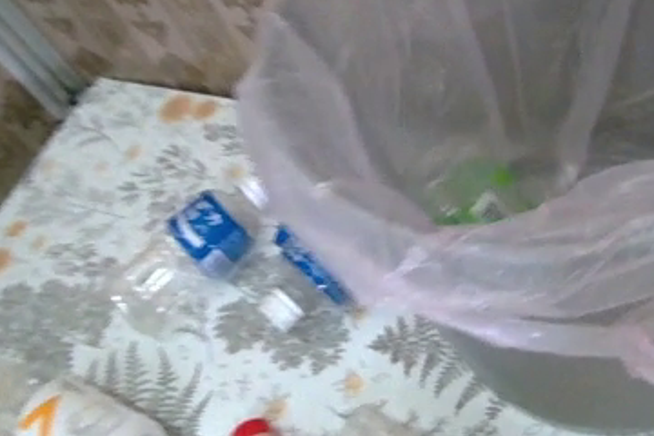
To tow the liner near 607,262 closer to the centre of the photo, which side of it should the rope be tied to, left or right? left
Would you agree or disagree with calling it a mistake to say the liner near 607,262 is left of the gripper from the camera's view? agree
